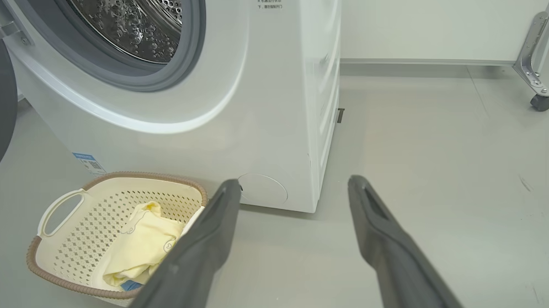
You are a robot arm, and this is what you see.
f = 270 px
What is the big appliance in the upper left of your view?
It is a front-loading washing machine.

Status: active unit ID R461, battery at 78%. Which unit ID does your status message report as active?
The active unit ID is R461.

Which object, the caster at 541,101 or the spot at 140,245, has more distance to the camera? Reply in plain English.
The caster is deeper.

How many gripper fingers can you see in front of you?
You can see two gripper fingers.

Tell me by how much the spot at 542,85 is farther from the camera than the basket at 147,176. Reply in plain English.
0.154 m more distance.

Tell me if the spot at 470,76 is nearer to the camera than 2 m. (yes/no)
Yes.

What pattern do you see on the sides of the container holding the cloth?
Its sides are covered with many small holes.

